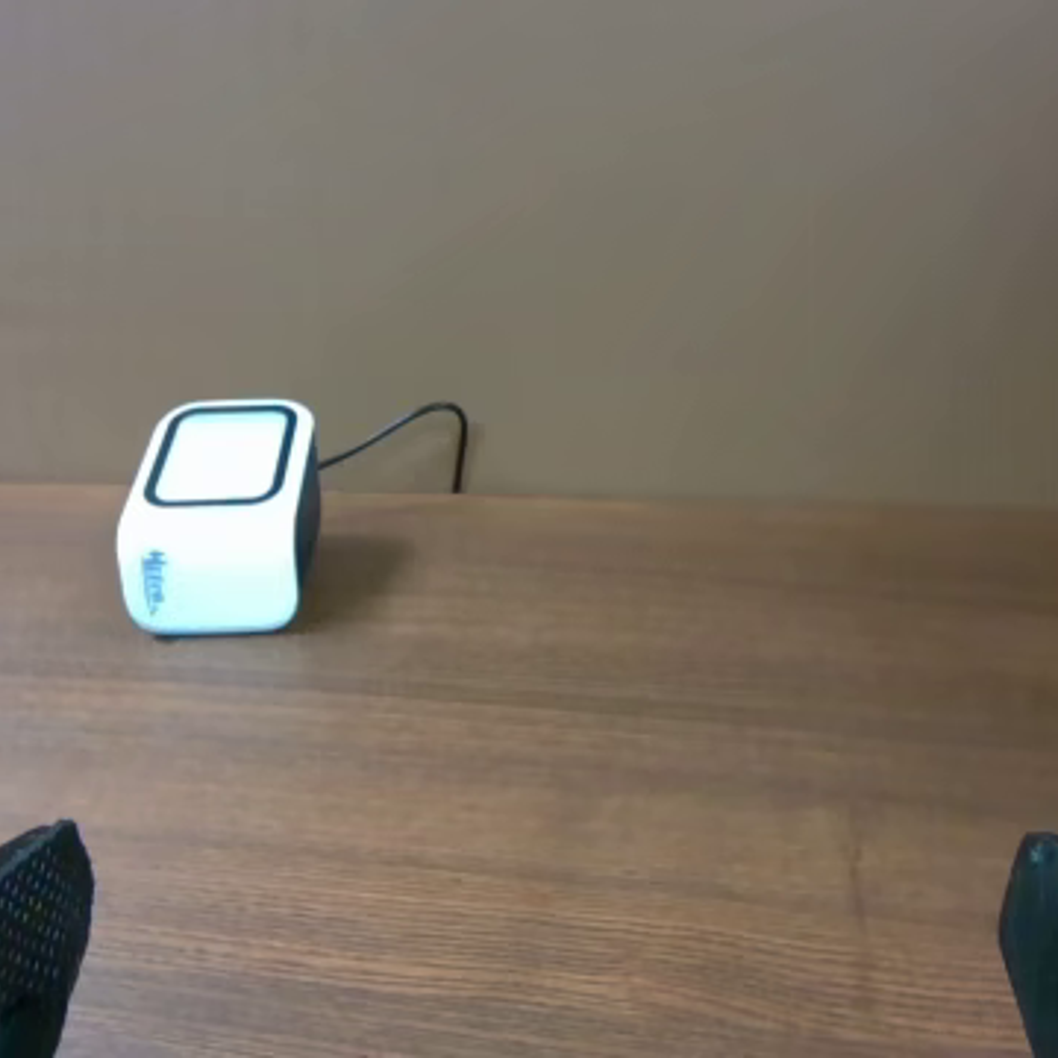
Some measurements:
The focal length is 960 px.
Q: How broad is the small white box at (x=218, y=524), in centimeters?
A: About 9.6cm, judging by the image.
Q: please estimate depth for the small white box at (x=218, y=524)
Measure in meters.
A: It's roughly 0.472m from the lens.
